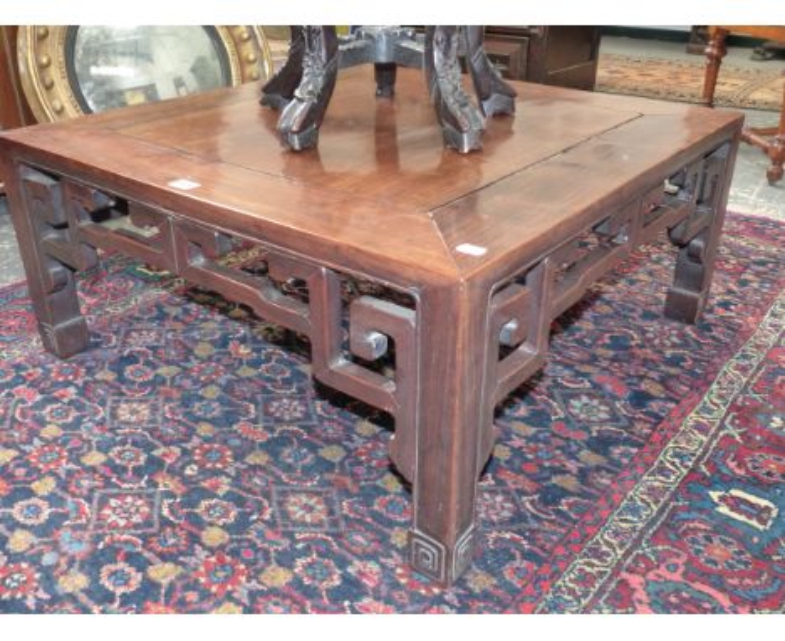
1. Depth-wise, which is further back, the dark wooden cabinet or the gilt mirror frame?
The dark wooden cabinet
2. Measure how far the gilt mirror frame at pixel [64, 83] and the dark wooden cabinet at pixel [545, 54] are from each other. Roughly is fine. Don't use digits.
One hundred eighty-nine centimetres
